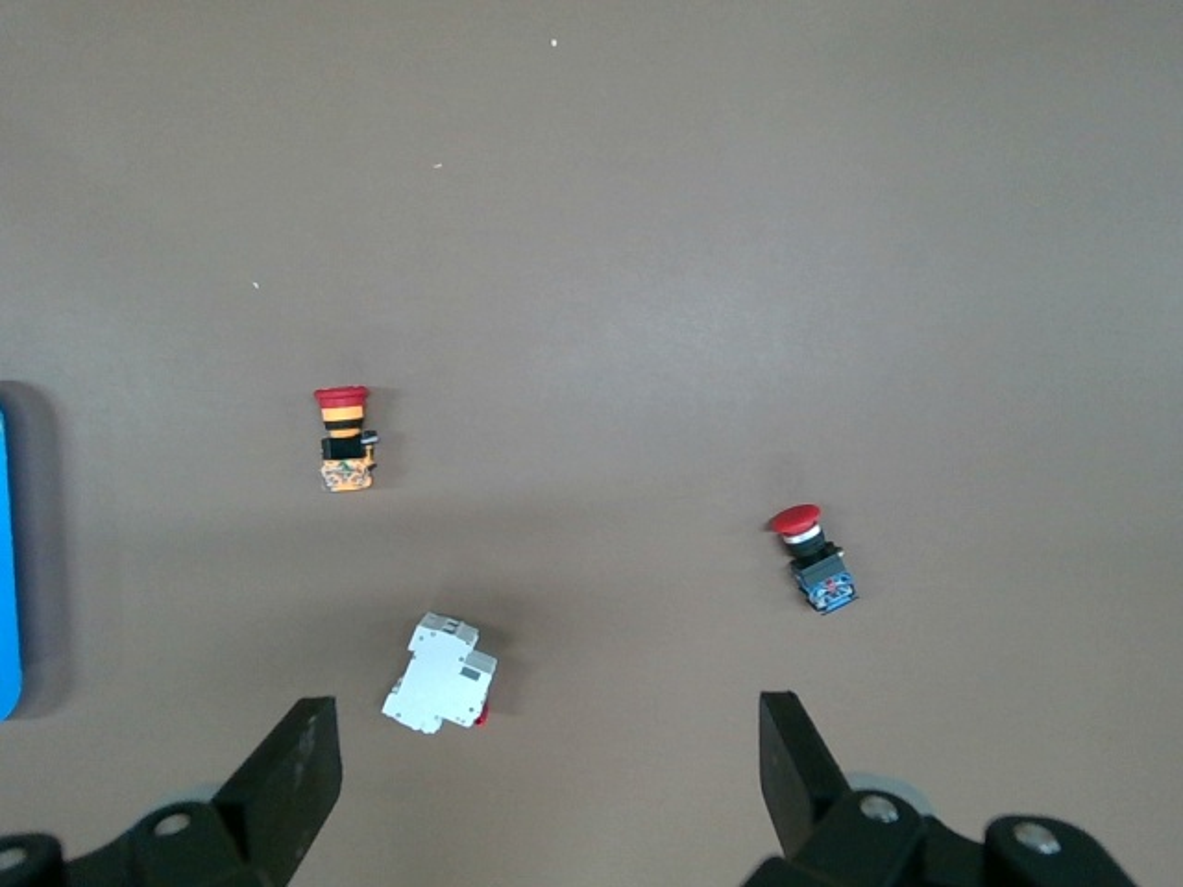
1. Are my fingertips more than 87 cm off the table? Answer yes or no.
No.
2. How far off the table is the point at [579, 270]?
Approximately 0.0 cm.
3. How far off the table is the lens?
Approximately 55.6 cm.
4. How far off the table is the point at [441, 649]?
Approximately 3.5 cm.
